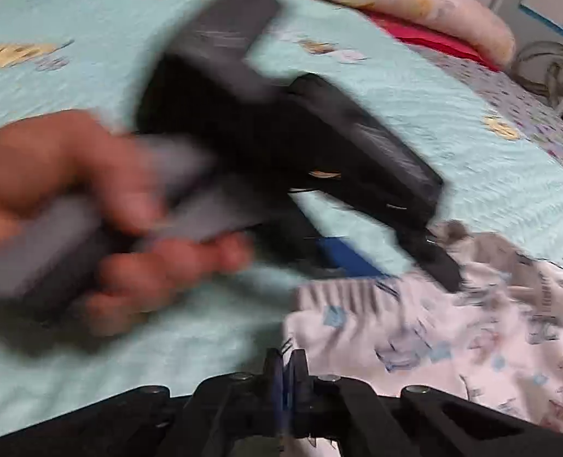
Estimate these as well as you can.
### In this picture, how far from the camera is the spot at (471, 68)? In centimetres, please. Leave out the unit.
119.2

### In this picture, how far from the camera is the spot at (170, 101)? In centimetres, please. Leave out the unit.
16.5

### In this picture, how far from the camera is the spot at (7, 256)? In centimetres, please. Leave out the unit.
12.7

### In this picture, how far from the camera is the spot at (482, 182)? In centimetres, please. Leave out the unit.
45.9

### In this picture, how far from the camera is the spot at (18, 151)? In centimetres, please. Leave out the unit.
13.0

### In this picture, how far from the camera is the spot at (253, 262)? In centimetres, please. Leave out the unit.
24.8

